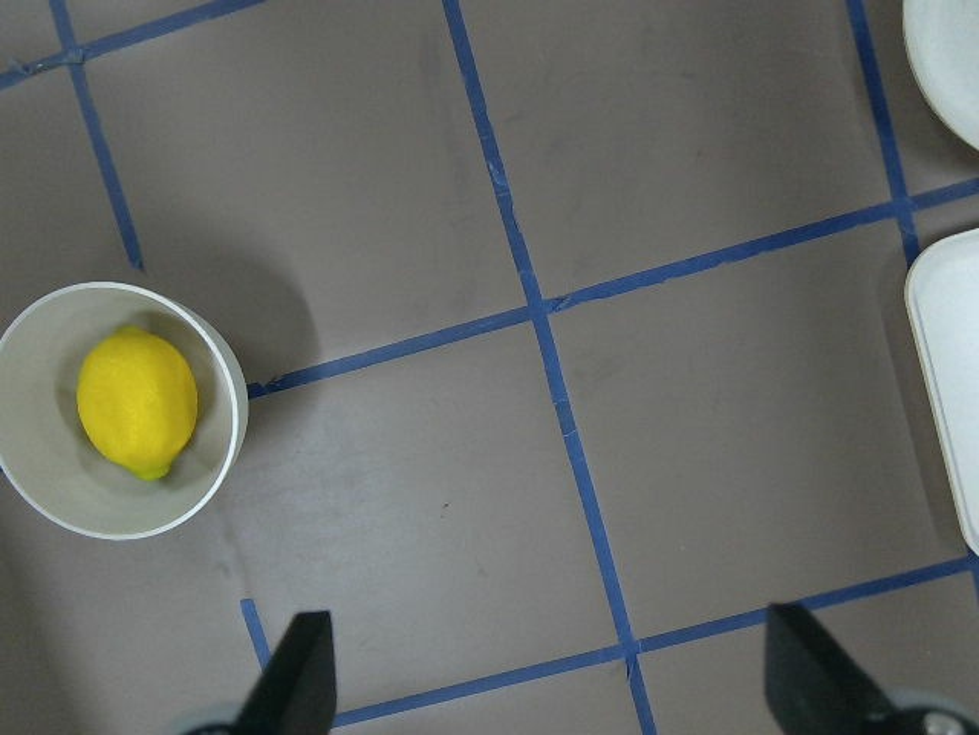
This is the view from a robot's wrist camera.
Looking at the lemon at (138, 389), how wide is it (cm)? 7.4 cm
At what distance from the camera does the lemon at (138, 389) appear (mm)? 422 mm
